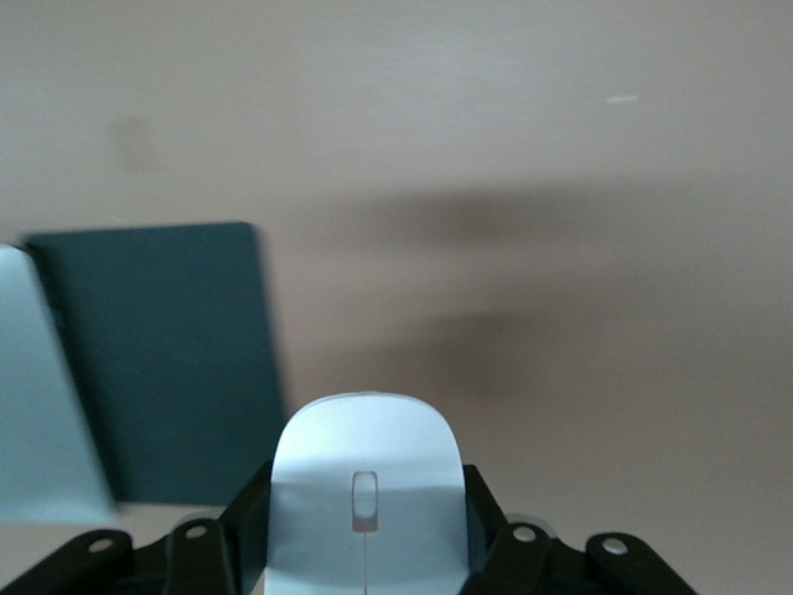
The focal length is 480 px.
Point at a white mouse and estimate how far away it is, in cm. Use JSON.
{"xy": [367, 496], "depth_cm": 13.3}
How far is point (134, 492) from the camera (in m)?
0.36
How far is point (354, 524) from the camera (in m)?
0.13
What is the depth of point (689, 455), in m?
0.30
